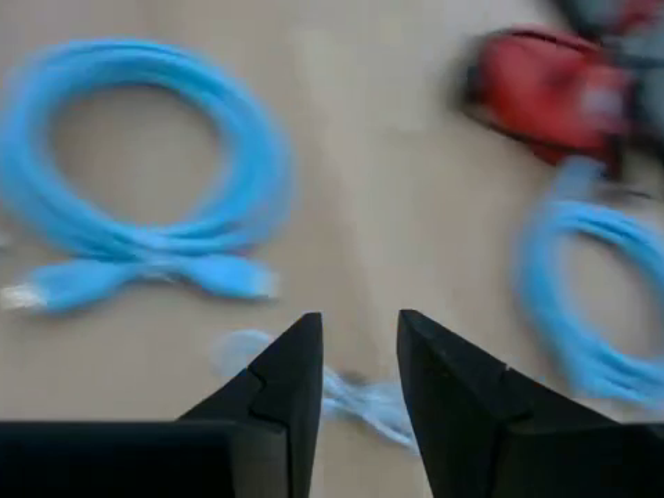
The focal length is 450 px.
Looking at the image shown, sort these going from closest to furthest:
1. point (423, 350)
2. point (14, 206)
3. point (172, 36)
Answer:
point (423, 350)
point (14, 206)
point (172, 36)

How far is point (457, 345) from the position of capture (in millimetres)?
85

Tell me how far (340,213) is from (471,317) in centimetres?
9.7

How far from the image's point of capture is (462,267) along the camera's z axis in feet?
0.912

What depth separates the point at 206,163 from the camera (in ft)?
0.845

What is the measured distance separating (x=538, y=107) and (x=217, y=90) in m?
0.237

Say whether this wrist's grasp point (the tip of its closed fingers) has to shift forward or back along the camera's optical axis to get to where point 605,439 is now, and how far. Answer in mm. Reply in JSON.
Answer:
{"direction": "back", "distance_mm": 69}

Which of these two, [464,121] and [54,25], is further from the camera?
[464,121]

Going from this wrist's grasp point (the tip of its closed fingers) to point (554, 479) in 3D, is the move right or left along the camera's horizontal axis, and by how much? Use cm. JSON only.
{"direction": "right", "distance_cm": 1.7}

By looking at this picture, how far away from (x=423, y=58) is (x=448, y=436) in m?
0.359

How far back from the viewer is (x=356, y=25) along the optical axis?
369 mm

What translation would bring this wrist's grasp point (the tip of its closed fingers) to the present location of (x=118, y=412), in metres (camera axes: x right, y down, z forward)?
(-0.096, 0.050, 0.073)

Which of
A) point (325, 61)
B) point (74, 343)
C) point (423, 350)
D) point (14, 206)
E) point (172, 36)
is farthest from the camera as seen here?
point (325, 61)

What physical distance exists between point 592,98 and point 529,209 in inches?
4.38

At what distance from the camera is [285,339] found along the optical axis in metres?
0.087

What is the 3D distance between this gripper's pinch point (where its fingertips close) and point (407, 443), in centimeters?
13.0

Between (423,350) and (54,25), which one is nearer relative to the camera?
(423,350)

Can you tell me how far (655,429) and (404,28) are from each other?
0.409m

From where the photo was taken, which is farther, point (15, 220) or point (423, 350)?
point (15, 220)

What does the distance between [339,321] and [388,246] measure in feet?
0.195

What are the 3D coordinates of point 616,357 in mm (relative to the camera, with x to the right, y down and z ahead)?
(159, 61, 255)

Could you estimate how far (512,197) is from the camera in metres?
0.323

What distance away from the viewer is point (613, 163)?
1.124ft

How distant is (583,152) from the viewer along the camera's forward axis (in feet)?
1.116

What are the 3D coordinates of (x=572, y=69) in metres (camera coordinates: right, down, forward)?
(0.182, -0.136, 0.345)

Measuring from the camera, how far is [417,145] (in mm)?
319

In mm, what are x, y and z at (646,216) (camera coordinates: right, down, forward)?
(247, -26, 359)
